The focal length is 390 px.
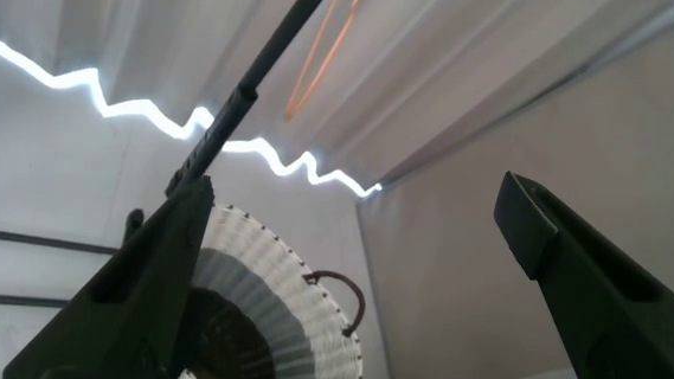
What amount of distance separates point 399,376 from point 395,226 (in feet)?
1.65

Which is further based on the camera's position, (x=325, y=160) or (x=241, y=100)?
(x=325, y=160)

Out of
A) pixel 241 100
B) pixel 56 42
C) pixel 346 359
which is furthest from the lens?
pixel 56 42

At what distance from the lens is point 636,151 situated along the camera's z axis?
0.96 m

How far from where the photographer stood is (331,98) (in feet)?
3.90

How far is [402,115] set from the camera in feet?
4.19

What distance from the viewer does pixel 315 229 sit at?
1372 millimetres

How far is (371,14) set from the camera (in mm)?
964

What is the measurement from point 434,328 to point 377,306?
0.749 ft

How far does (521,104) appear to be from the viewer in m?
1.24

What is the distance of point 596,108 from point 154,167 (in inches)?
50.17

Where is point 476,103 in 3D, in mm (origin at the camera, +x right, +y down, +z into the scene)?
(455, -280, 1250)

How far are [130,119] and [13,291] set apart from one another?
1.813ft

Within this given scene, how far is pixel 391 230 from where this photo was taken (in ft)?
4.66

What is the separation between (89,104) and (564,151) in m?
1.36

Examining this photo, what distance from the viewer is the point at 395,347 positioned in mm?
1247

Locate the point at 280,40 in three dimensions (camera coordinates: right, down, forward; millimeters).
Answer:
(-72, -186, 473)

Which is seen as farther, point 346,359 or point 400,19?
point 400,19

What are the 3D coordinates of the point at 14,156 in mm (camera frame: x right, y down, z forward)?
(-780, -79, 880)

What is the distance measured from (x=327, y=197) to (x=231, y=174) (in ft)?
1.30

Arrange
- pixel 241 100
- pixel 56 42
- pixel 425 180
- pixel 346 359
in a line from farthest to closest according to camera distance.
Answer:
pixel 425 180 → pixel 56 42 → pixel 346 359 → pixel 241 100

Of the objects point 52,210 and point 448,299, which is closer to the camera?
point 52,210

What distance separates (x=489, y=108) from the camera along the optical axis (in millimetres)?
1265
